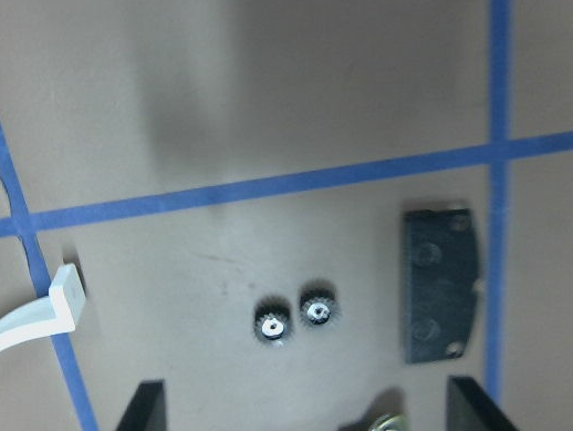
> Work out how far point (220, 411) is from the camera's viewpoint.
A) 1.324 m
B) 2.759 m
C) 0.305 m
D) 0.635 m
C
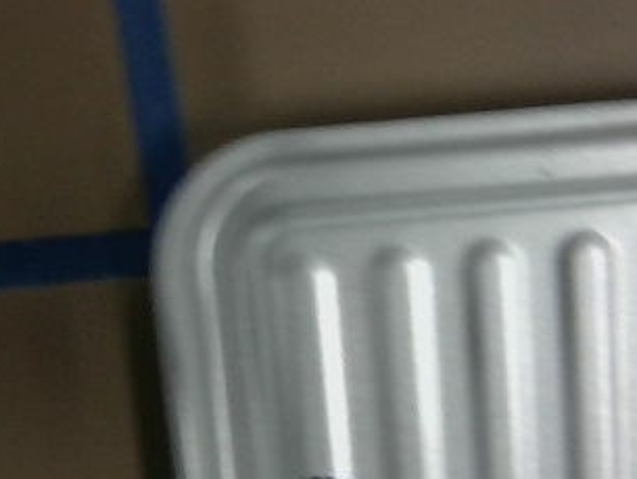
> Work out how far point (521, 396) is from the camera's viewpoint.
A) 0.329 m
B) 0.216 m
B
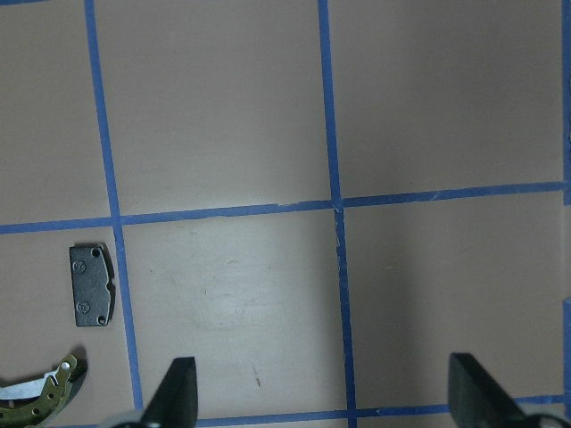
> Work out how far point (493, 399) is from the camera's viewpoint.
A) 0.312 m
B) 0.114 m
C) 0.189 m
B
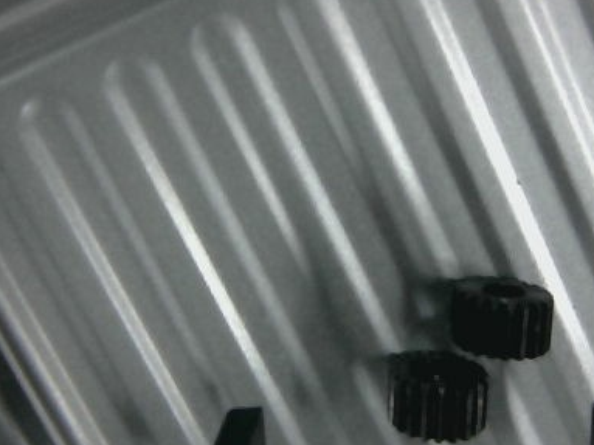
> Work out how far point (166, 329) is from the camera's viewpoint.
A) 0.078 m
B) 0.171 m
B
